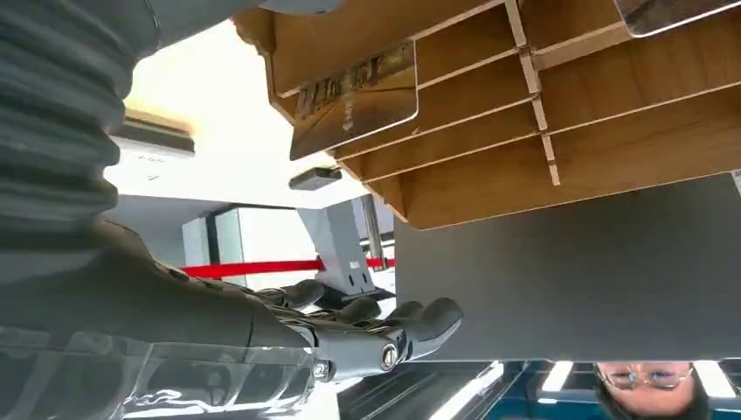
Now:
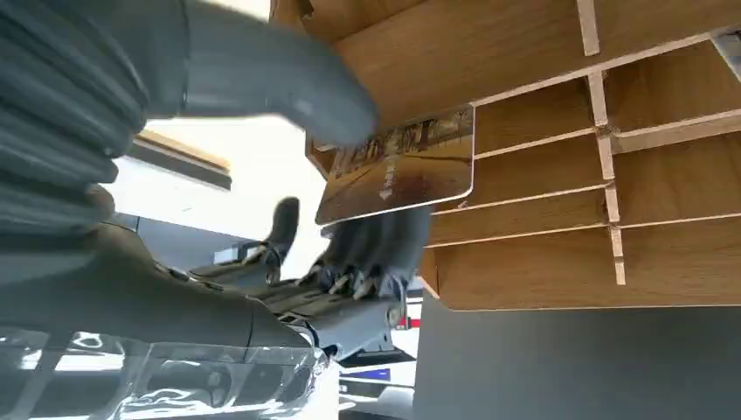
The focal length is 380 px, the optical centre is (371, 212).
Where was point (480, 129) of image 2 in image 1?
[421, 59]
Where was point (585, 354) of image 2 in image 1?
[537, 252]
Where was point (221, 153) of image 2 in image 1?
[182, 114]
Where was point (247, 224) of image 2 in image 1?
[215, 187]
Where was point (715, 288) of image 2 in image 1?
[628, 176]
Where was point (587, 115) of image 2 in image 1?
[509, 38]
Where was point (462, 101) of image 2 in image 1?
[403, 36]
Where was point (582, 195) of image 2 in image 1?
[514, 110]
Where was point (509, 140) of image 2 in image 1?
[447, 67]
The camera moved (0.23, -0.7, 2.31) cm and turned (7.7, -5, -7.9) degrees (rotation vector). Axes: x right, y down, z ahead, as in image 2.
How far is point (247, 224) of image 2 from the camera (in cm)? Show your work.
Same point in image 1: (215, 187)
Lens distortion: small
With the camera's turn undone = (215, 187) rotated by (-7.7, 5, 7.9) degrees = (254, 220)
Parallax in x = 254 - 247 = 7 px, too small to triangulate
Depth ≈ 55.0 cm
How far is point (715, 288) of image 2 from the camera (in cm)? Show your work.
Same point in image 1: (628, 176)
Lens distortion: small
With the camera's turn undone = (628, 176) rotated by (-7.7, 5, 7.9) degrees = (679, 267)
Parallax in x = 679 - 715 = -36 px
Pixels from centre = 679 - 371 = 308 px
Depth = (focal length × move right - pixels from centre × move ahead) / parallax = (380 × 0.23 - 308 × 2.31) / (-36) = (87.4 - 711.48) / (-36) = -624.08 / (-36) = 17.3 cm
